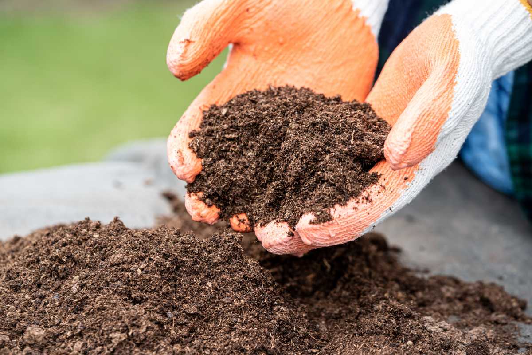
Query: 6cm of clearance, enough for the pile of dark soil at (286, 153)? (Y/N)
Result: N
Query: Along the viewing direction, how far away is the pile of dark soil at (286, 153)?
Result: 43.0cm
